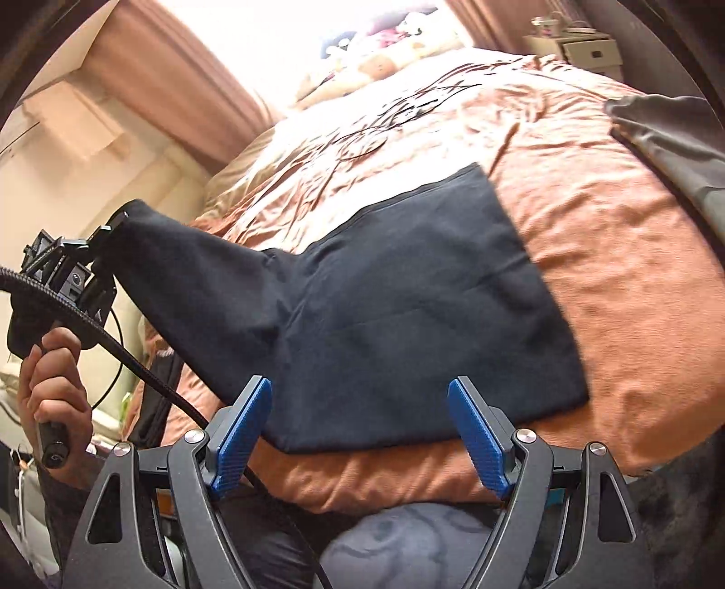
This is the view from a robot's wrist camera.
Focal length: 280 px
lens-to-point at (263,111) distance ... 4 feet
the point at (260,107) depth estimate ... 4 feet
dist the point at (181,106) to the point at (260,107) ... 2 feet
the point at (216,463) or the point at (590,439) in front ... The point at (216,463)
